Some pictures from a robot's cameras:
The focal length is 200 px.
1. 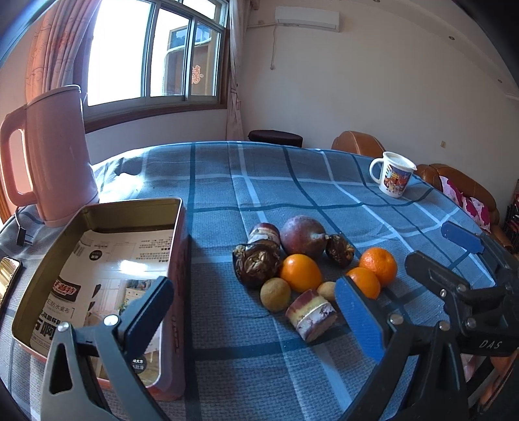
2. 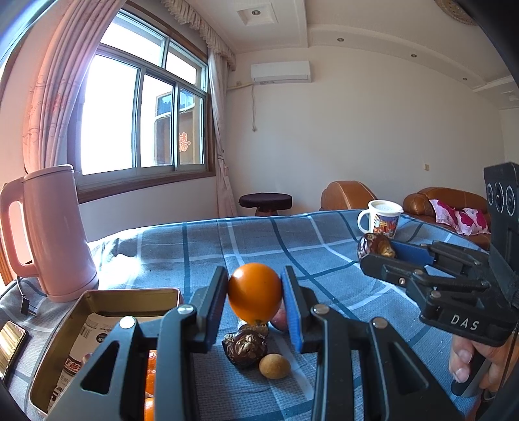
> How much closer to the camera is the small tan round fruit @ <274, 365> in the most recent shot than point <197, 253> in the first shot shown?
7.1 cm
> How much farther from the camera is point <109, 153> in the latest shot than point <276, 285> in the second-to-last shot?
84.7 cm
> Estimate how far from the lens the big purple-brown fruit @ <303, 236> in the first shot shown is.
18.8 cm
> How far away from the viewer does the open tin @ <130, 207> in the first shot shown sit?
20.9 cm
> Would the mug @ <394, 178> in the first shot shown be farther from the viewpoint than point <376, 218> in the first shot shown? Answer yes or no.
Yes
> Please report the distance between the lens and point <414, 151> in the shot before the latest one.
184.7 cm
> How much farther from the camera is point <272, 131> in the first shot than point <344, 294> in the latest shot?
185.0 cm
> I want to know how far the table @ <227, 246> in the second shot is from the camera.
41.3 cm
